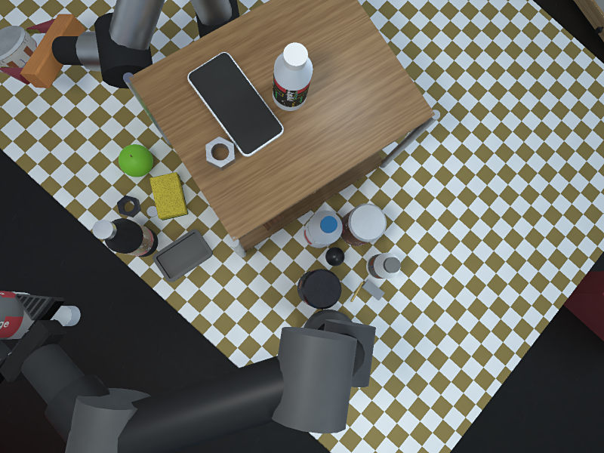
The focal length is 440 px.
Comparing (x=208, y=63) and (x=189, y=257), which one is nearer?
(x=208, y=63)

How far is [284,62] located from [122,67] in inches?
10.78

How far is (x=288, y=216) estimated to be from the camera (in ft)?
2.996

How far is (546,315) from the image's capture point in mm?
955

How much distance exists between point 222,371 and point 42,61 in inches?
47.26

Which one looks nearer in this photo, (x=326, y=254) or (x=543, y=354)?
(x=326, y=254)

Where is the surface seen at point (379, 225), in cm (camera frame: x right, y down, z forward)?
(14.6, -0.2, 83.2)

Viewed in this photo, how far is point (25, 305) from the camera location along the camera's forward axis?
546 mm

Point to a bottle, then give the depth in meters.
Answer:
[126,237], 0.728 meters

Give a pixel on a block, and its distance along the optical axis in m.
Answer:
[373, 289], 0.916 m

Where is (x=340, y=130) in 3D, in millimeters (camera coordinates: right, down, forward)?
(57, -142, 653)

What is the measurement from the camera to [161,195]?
34.61 inches

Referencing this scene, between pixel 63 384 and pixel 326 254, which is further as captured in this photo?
pixel 326 254

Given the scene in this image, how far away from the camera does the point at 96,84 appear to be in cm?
92.5

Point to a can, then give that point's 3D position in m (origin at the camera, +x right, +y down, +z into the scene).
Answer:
(363, 224), at (0.116, -0.004, 0.829)

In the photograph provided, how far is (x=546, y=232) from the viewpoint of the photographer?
0.978 meters

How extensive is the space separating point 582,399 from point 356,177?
4.817 feet

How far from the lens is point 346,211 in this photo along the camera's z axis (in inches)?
37.09

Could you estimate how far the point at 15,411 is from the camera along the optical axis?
152.2 centimetres

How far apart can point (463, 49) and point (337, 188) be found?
450 millimetres
